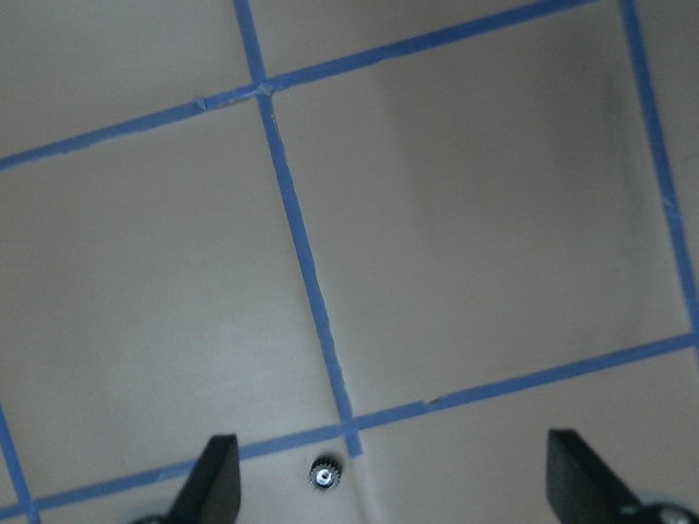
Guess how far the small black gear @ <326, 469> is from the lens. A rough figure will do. about 14 inches
